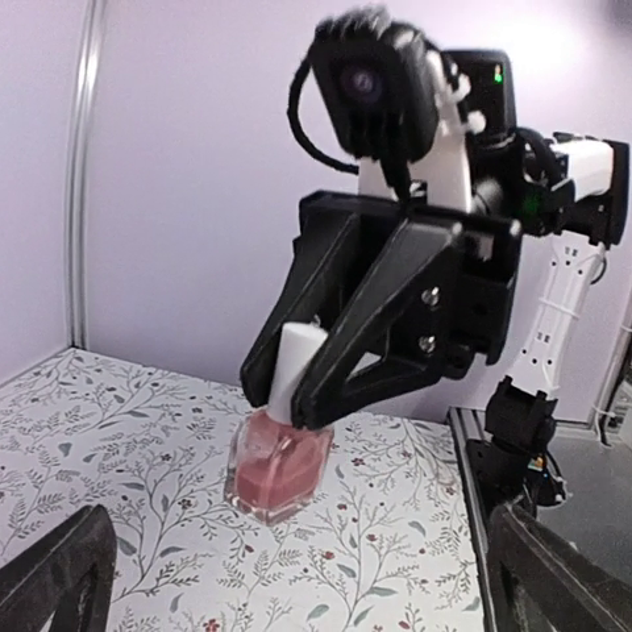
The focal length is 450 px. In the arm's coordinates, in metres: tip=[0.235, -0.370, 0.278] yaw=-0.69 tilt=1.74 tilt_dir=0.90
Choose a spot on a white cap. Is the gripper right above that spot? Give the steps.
White cap: pixel (300, 339)
Going straight down, the gripper lands: below the image
Gap right in the image ≈ -0.003 m
Gap up in the image ≈ 0.056 m
Image right, in the arm's axes = (cos(yaw), sin(yaw)) = (cos(-0.69), sin(-0.69)) = (0.771, -0.637)
Image up, in the arm's axes = (-sin(yaw), cos(yaw)) = (0.637, 0.771)
Move = gap right * image right + gap up * image up = -0.003 * (0.771, -0.637) + 0.056 * (0.637, 0.771) = (0.033, 0.045) m
New position = tip + move = (0.235, -0.370) + (0.033, 0.045) = (0.268, -0.325) m
Length of the move = sqrt(0.033^2 + 0.045^2) = 0.056 m
Lined up (within 0.02 m)? 0.056 >= 0.02, so no
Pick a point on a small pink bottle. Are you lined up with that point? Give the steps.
Small pink bottle: pixel (278, 460)
Going straight down, the gripper lands: below the image
Gap right in the image ≈ -0.006 m
Gap up in the image ≈ 0.042 m
Image right, in the arm's axes = (cos(yaw), sin(yaw)) = (cos(-0.69), sin(-0.69)) = (0.771, -0.637)
Image up, in the arm's axes = (-sin(yaw), cos(yaw)) = (0.637, 0.771)
Move = gap right * image right + gap up * image up = -0.006 * (0.771, -0.637) + 0.042 * (0.637, 0.771) = (0.022, 0.036) m
New position = tip + move = (0.235, -0.370) + (0.022, 0.036) = (0.257, -0.334) m
Length of the move = sqrt(0.022^2 + 0.036^2) = 0.042 m
Lined up (within 0.02 m)? 0.042 >= 0.02, so no
